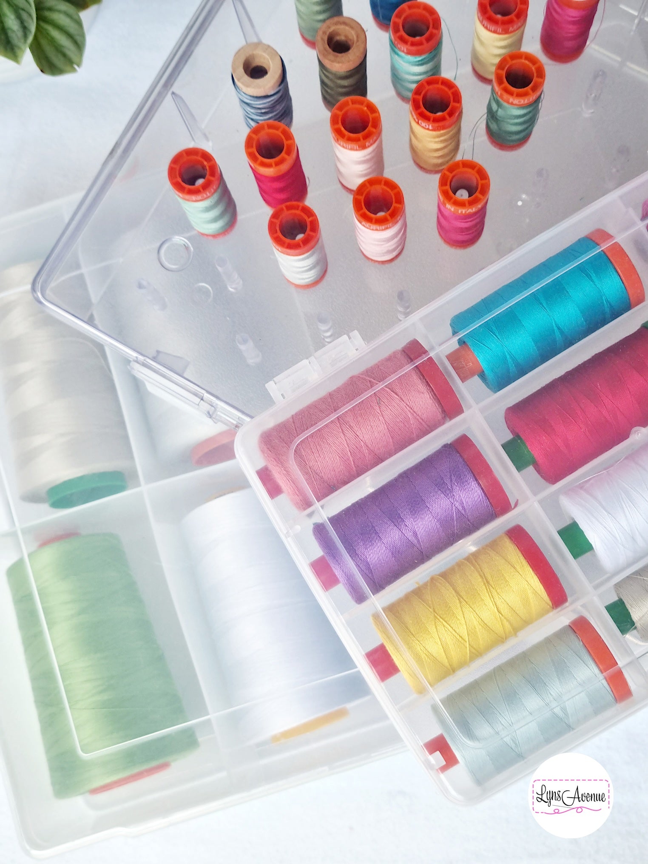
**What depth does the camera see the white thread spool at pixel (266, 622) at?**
The depth is 45.8 centimetres.

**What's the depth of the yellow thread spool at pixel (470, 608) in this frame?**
It's about 40.8 centimetres away.

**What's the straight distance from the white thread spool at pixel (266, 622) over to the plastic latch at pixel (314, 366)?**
Best guess: 10.6 centimetres.

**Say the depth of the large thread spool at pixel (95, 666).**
That's 45.7 centimetres.

